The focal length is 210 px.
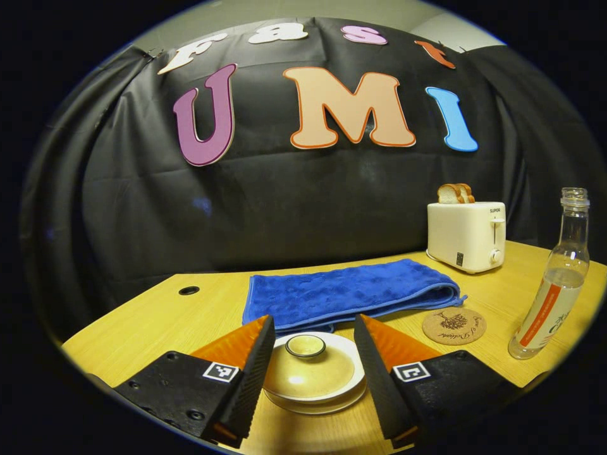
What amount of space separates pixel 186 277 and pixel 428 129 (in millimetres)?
868

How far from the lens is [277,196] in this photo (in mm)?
498

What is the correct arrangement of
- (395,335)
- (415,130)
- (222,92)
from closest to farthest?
(395,335) < (222,92) < (415,130)

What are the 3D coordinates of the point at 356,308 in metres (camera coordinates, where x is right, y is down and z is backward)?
(0.064, 0.113, -0.224)

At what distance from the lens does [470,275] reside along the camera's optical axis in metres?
0.290

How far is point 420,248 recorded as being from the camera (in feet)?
1.713

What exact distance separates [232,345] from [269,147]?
0.488 metres

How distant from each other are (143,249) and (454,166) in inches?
40.82

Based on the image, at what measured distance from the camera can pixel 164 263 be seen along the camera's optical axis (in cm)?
53.3

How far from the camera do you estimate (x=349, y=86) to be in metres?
0.429

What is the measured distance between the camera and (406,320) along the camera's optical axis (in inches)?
8.47

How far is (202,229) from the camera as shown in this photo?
51.7 cm

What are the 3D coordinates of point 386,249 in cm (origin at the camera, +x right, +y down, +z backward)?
(23.0, 6.8, -52.4)

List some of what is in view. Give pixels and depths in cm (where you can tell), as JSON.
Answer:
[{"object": "teacup lid", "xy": [312, 371]}, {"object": "water bottle", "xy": [552, 294]}, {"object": "folded blue towel", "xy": [348, 292], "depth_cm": 27.4}, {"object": "white toaster", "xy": [466, 235], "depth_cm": 29.4}, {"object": "bench", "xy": [164, 320], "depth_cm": 25.9}, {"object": "round cork coaster", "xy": [454, 327], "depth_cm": 16.3}]

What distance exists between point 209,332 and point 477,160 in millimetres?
870

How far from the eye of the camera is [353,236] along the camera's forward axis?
20.42 inches

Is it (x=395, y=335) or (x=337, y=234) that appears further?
(x=337, y=234)

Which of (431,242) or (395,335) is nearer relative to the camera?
(395,335)
